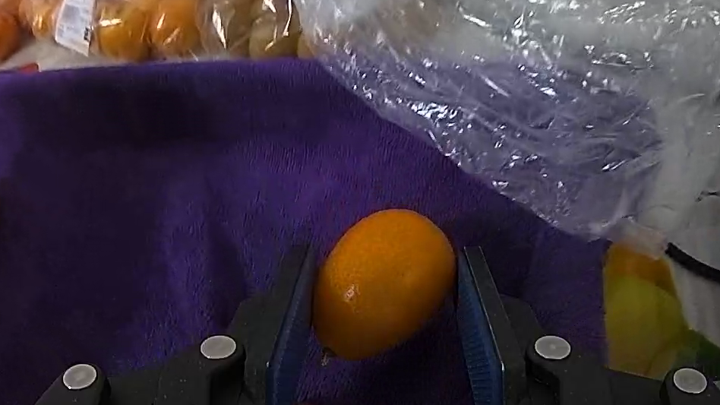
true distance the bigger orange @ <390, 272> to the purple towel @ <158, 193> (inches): 4
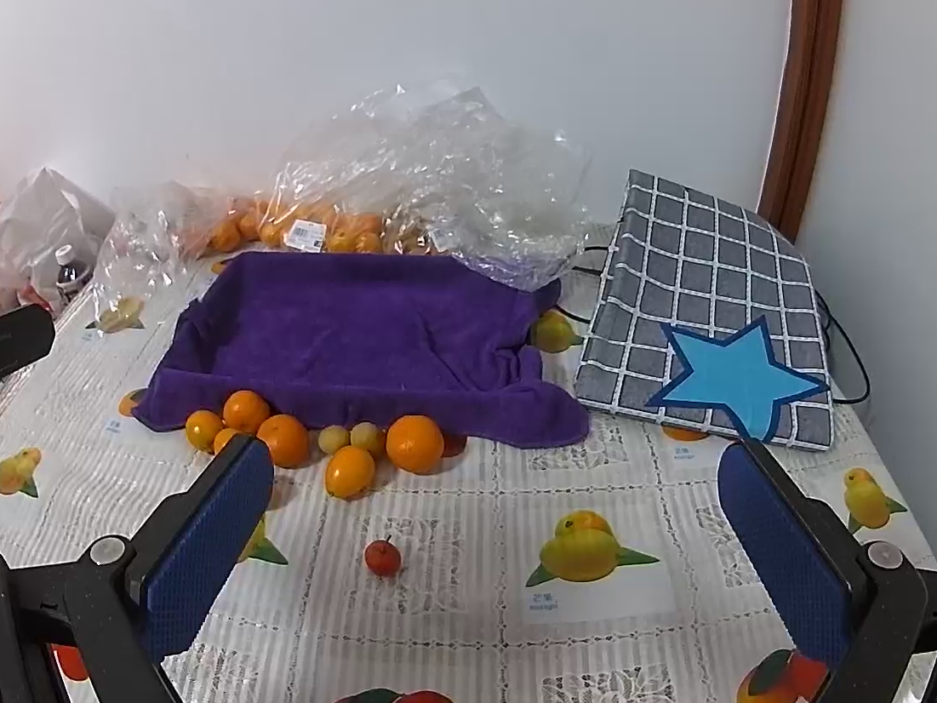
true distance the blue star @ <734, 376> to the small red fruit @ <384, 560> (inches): 13
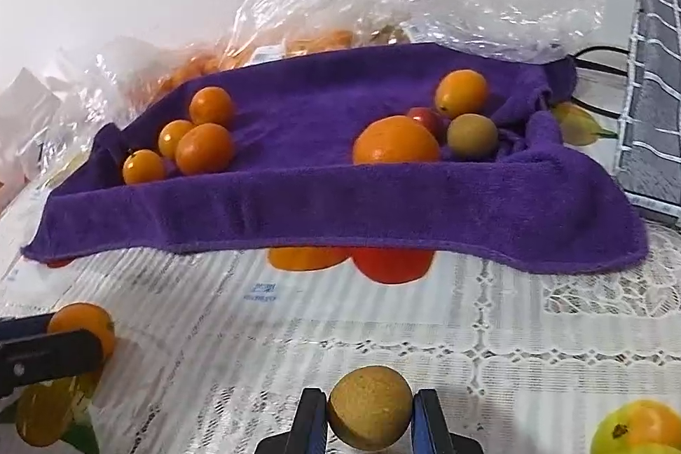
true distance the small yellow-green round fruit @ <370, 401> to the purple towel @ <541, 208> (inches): 4
